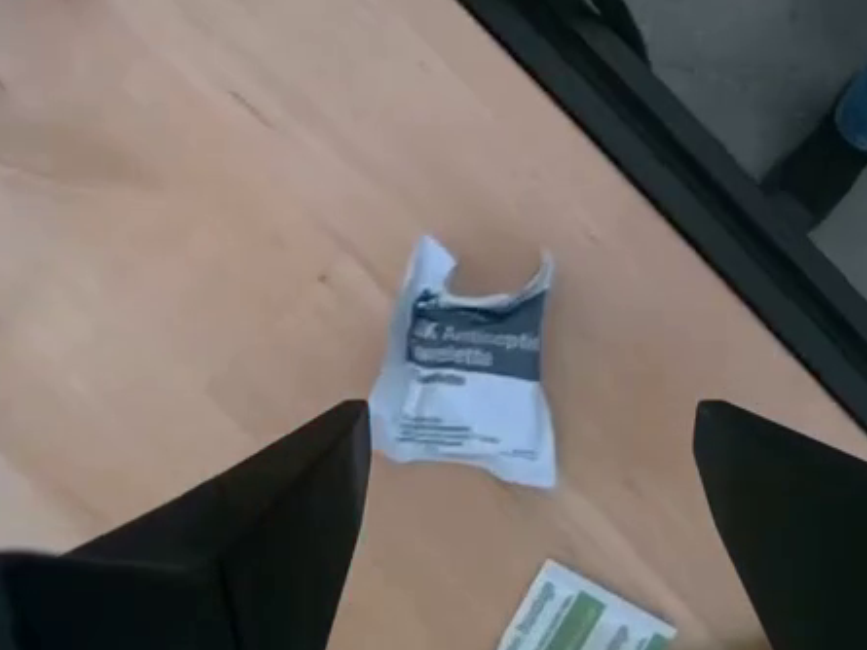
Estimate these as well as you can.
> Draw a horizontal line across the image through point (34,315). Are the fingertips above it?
no
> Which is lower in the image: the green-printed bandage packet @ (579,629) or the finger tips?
the green-printed bandage packet @ (579,629)
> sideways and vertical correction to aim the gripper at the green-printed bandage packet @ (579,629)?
right: 0.5 inches, down: 2.6 inches
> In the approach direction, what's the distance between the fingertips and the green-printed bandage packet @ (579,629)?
0.9 inches
